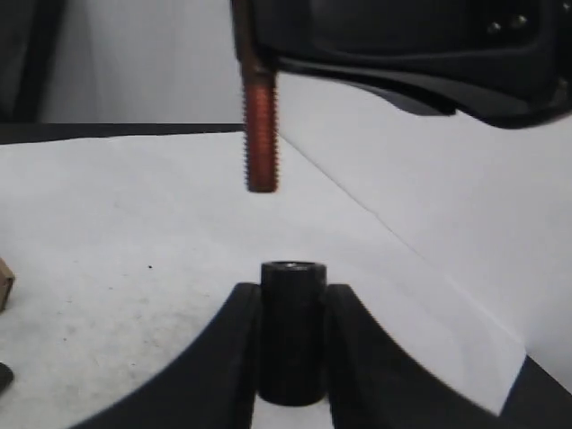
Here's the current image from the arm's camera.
How far into the scene is the copper bolt located at (260,134), counting from the camera, in cm? Roughly is fine. Tell me briefly. -> It's about 11 cm away.
How far into the scene is point (51,193), counting from the camera, in cm? Roughly is fine. Tell me briefly. -> It's about 49 cm away.
How far into the scene is point (436,54), counting from the camera, in cm? Roughly is fine. Tell me briefly. -> It's about 11 cm away.
How far into the scene is point (92,129), counting from the camera, in cm? Roughly is fine. Tell me briefly. -> It's about 62 cm away.
How far into the scene is point (194,410), counting from the camera, in cm? Roughly is fine. Tell me briefly. -> It's about 6 cm away.
How far into the scene is point (100,68), counting from the camera, in cm? Roughly is fine. Tell me briefly. -> It's about 123 cm away.
